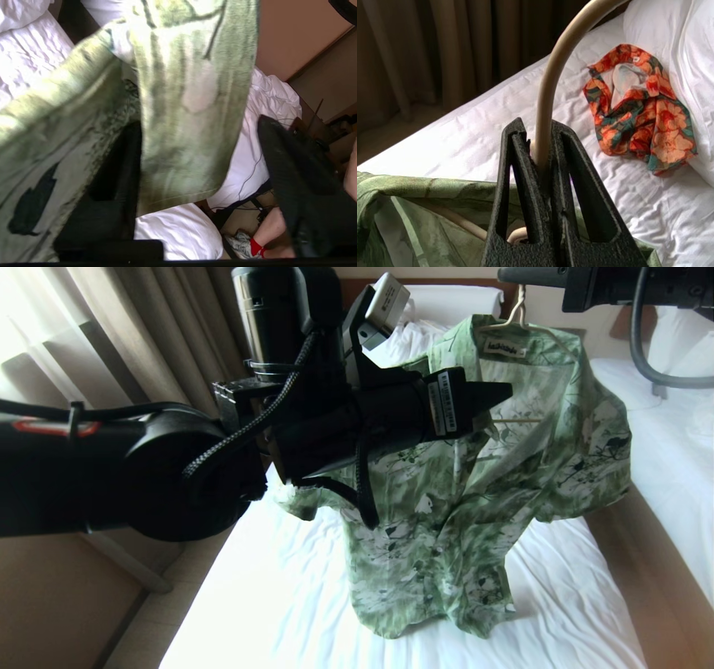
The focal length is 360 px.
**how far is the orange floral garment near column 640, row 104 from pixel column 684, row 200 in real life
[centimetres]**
26.3

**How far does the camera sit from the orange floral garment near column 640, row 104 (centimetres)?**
95.6

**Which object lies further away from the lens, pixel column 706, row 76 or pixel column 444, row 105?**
pixel column 444, row 105

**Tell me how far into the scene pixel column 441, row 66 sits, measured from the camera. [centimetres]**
179.7

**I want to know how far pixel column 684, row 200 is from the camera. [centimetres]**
91.2

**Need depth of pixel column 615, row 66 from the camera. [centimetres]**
115.8

